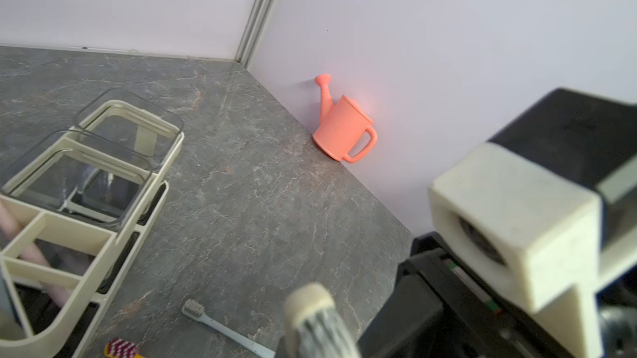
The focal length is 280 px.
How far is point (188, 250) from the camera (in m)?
0.33
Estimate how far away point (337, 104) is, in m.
0.65
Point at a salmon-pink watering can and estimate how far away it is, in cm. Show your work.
Location: (345, 121)
Endpoints: (315, 141), (355, 101)
Span in pixels = sqrt((355 - 315)^2 + (141 - 101)^2) = 57 px
Actual span ≈ 12.5 cm
Distance = focal length * actual span / span in pixels = 280 * 12.5 / 57 = 61.4 cm
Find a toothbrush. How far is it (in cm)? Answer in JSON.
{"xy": [192, 308], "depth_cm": 28.0}
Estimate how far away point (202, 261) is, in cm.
33.0
